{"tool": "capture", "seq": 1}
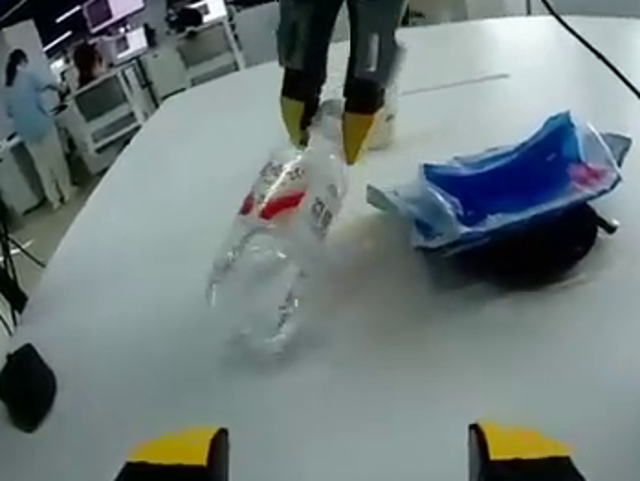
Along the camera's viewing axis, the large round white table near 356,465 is 172 mm out.
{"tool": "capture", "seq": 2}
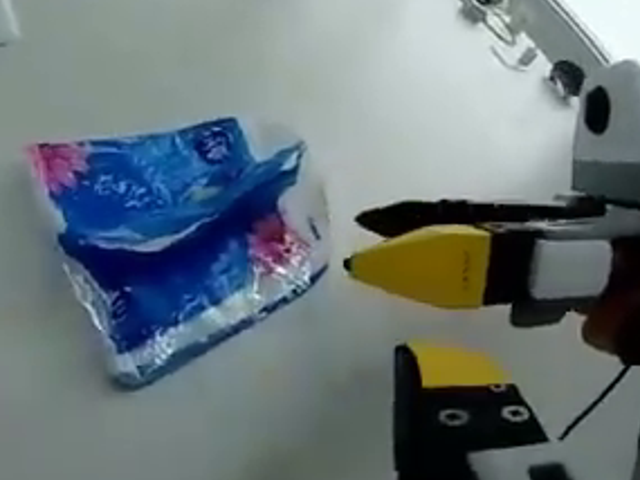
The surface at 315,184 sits 277 mm from the camera.
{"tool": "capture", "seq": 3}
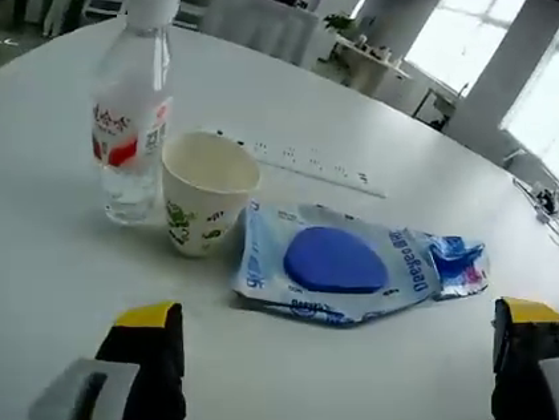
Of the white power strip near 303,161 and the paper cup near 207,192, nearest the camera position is the paper cup.
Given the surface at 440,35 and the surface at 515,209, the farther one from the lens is the surface at 440,35.
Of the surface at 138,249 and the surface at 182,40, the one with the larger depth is the surface at 182,40.
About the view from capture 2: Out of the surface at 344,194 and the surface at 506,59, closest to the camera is the surface at 344,194.
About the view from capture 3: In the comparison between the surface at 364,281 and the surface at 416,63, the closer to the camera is the surface at 364,281.
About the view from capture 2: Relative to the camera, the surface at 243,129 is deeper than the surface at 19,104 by 78 mm.
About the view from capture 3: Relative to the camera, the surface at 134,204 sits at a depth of 205 mm.
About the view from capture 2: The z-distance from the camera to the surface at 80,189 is 182 mm.
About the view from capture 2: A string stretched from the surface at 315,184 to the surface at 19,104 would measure 170 mm.
